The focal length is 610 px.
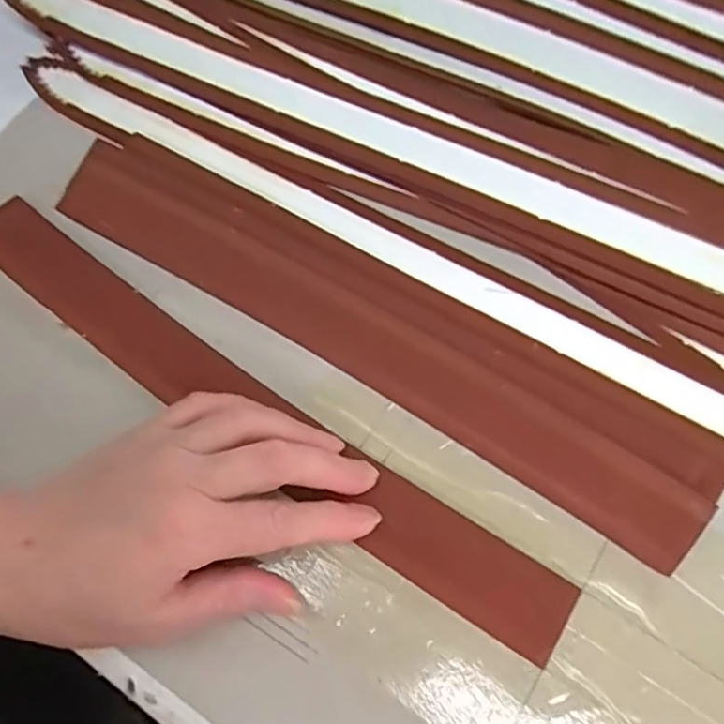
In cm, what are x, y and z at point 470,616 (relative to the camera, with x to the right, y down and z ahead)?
(4.6, 10.8, 26.2)

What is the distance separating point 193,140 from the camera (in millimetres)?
367

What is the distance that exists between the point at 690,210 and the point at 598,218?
0.137 ft

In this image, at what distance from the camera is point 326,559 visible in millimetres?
270

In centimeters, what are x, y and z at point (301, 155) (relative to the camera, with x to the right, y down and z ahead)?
(-3.5, -11.8, 34.9)

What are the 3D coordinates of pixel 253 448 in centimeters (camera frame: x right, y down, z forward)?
(-4.5, 3.6, 25.2)

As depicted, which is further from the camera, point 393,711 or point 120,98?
point 120,98

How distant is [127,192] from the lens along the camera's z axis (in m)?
0.342

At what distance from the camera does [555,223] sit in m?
0.308

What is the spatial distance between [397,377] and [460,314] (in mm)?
45

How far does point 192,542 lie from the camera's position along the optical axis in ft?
0.780

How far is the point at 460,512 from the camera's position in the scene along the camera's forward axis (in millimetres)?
275

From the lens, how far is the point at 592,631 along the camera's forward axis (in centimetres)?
25.5

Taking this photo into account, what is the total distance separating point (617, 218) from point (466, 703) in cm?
22.9

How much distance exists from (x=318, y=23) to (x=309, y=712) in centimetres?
37.2

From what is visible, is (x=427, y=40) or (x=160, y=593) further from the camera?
(x=427, y=40)

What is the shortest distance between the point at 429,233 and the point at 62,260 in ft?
0.661

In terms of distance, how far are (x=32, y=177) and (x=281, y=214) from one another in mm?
155

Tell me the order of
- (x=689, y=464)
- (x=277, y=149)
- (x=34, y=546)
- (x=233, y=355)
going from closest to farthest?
1. (x=34, y=546)
2. (x=689, y=464)
3. (x=233, y=355)
4. (x=277, y=149)

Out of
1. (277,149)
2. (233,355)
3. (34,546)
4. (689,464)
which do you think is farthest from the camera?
(277,149)

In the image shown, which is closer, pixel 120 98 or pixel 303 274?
pixel 303 274

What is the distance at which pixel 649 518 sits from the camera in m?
0.262

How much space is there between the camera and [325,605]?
26.3 centimetres
